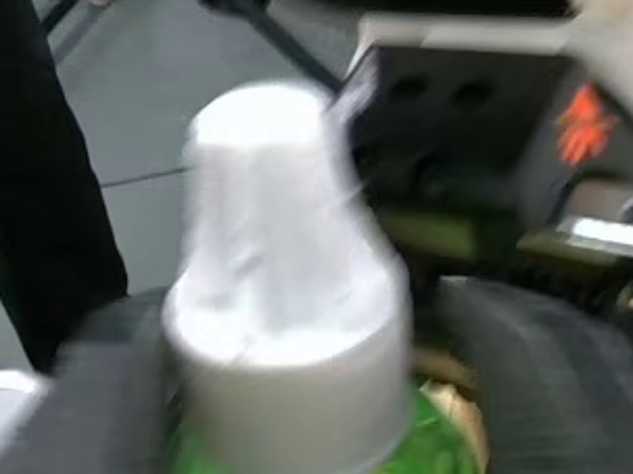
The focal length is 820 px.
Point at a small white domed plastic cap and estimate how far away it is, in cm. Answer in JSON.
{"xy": [287, 312], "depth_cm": 8.7}
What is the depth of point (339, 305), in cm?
8.9
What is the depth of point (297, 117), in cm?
9.1
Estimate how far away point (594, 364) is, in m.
0.074
